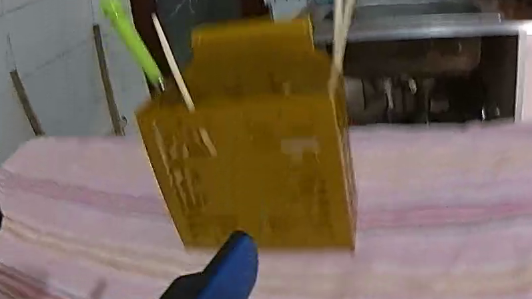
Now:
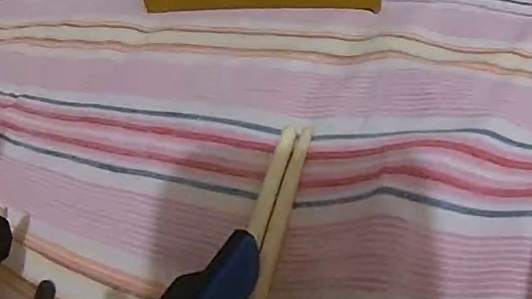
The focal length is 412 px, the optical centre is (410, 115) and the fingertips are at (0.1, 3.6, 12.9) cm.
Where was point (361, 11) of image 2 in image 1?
[341, 251]
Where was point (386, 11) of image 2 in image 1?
[358, 250]
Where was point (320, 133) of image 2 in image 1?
out of view
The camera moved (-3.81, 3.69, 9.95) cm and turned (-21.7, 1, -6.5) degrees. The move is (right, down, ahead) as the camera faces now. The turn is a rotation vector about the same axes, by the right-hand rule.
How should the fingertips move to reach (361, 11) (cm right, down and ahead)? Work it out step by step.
Match in image 1: (341, 251)
Lens distortion: too large to triangulate
Depth by eye ≈ 22.2 cm
Right of the camera ≈ -2.7 cm
Down from the camera ≈ -5.8 cm
From the fingertips = (right, down, depth) - fingertips = (-2.7, -5.8, 22.2) - (0.1, 3.6, 12.9) = (-2.8, -9.4, 9.3) cm
Between the fingers? no
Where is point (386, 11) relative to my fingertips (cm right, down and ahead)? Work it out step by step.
Match in image 1: (358, 250)
Lens distortion: too large to triangulate
Depth by eye ≈ 22.1 cm
Right of the camera ≈ -1.4 cm
Down from the camera ≈ -5.7 cm
From the fingertips = (right, down, depth) - fingertips = (-1.4, -5.7, 22.1) - (0.1, 3.6, 12.9) = (-1.5, -9.3, 9.2) cm
Between the fingers? no
